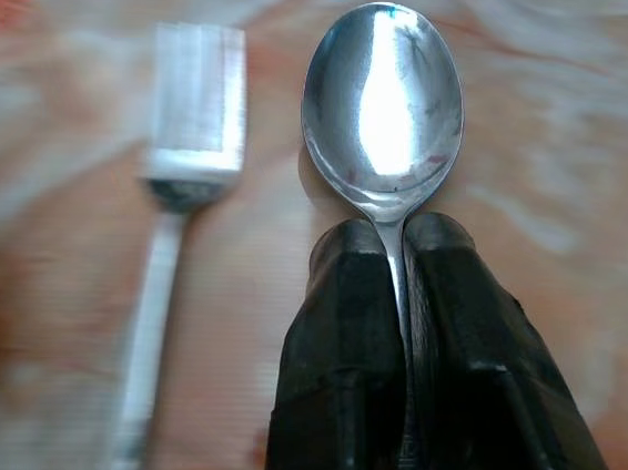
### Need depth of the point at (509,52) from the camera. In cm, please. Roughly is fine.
15 centimeters

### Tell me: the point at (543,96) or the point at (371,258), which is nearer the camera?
the point at (371,258)

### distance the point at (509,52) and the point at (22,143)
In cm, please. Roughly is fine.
15 centimeters

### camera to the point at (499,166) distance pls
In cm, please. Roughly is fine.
12 centimeters

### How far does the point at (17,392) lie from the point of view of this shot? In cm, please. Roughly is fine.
9 centimeters

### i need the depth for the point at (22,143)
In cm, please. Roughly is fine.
12 centimeters

